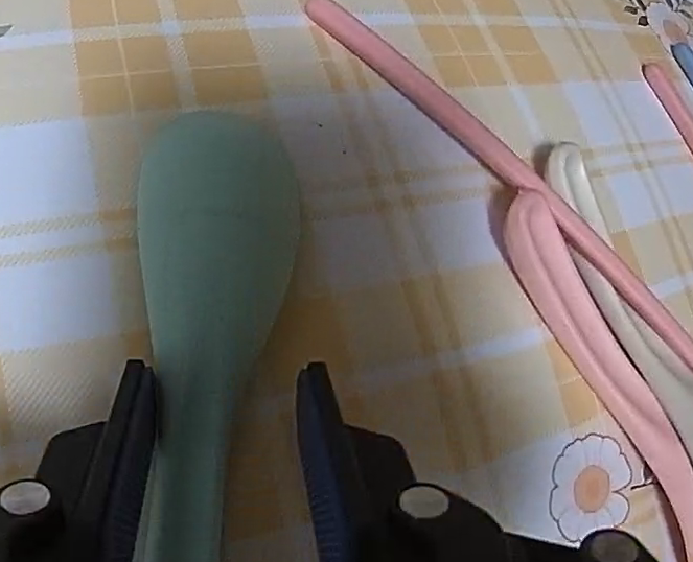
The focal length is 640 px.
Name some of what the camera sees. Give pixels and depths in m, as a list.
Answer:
- green spoon (207, 357): 0.122 m

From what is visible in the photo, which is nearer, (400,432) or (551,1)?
(400,432)

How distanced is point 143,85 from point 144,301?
57 millimetres

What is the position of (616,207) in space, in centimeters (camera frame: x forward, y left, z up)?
(19.5, -8.8, 2.1)

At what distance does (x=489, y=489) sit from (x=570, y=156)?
0.096 metres

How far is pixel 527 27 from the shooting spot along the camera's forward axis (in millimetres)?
211

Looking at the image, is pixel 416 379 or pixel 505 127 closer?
pixel 416 379

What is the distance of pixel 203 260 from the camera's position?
127 millimetres

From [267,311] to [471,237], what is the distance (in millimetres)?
65

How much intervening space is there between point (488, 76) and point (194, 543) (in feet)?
0.518

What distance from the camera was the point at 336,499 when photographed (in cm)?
8.5

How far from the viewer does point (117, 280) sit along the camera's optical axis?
0.436 feet

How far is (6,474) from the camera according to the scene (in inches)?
4.39

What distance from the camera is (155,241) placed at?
5.12 inches

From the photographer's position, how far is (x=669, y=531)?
0.163 m

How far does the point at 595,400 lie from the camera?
16.8 cm

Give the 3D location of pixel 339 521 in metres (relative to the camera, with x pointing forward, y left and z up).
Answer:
(0.081, 0.000, -0.032)
